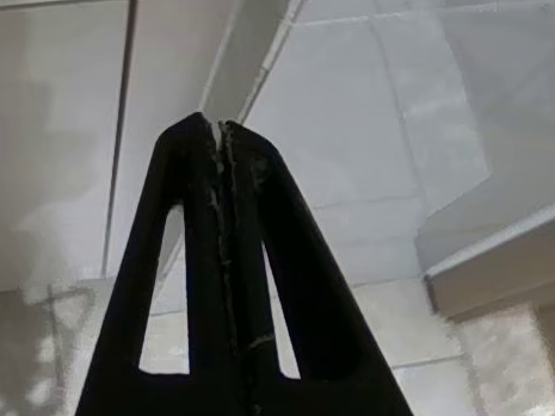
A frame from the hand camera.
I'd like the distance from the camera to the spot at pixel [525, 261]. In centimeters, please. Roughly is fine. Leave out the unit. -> 88
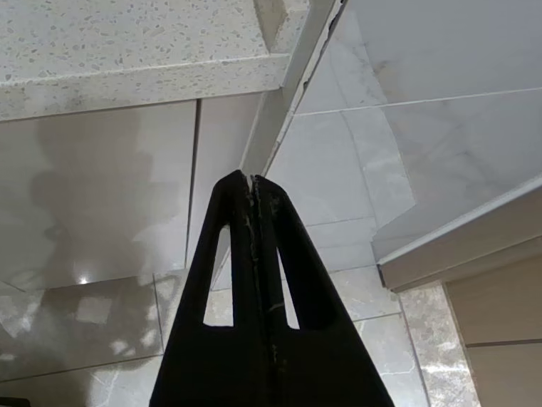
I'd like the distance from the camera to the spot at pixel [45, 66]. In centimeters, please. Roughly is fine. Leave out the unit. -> 25
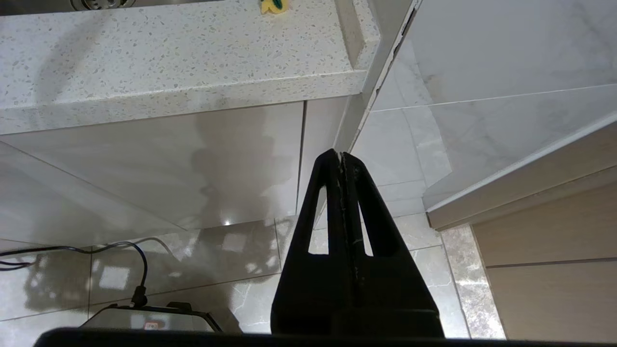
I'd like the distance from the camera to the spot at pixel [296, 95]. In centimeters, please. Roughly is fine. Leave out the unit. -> 30
